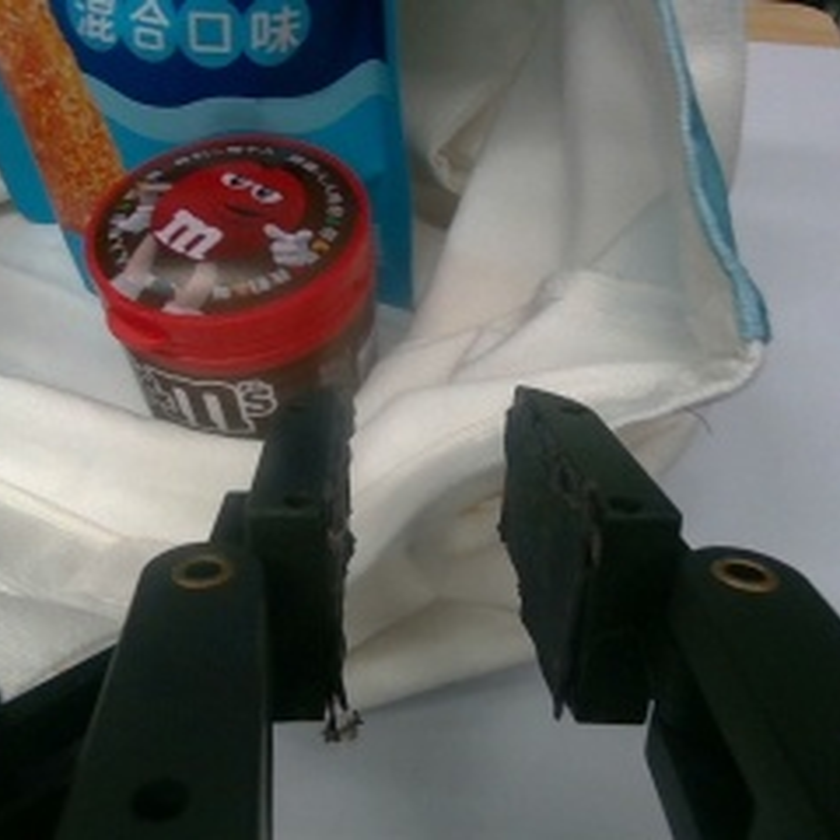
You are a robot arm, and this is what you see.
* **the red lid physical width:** 6 centimetres.
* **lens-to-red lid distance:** 16 centimetres.
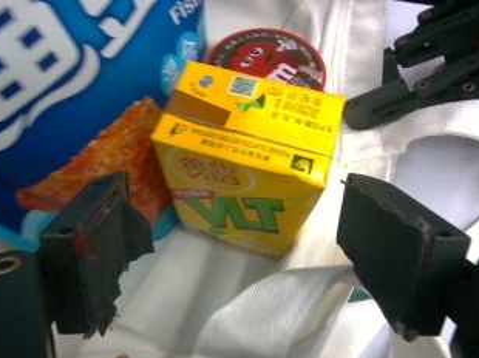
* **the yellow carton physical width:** 6 centimetres.
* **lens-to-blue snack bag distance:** 9 centimetres.
